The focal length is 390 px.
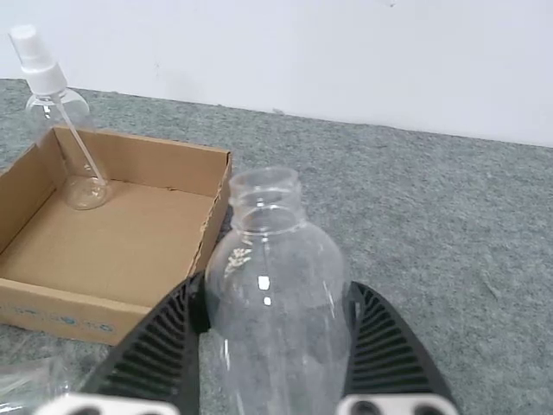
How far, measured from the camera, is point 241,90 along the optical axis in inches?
18.27

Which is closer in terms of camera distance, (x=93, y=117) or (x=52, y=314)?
(x=52, y=314)

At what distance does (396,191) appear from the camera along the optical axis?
39.6 cm

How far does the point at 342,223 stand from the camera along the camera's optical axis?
0.356m

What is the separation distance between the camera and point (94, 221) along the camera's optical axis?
12.87 inches

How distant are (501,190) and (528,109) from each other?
4.42 inches

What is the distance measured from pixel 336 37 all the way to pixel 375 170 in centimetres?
14.6

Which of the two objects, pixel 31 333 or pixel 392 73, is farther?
pixel 392 73

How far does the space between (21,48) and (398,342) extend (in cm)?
28.0

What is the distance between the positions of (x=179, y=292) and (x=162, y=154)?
0.244m

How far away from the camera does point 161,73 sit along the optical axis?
1.503 ft

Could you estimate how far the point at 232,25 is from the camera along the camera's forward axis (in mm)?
412

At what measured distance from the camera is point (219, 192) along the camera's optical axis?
0.297 metres

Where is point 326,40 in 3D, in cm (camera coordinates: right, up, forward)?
(4.4, 17.7, 41.3)

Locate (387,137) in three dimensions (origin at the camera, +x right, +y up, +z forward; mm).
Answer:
(121, 83, 460)

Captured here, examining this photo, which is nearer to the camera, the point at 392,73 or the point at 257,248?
the point at 257,248

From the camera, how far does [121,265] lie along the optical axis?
29.9 centimetres
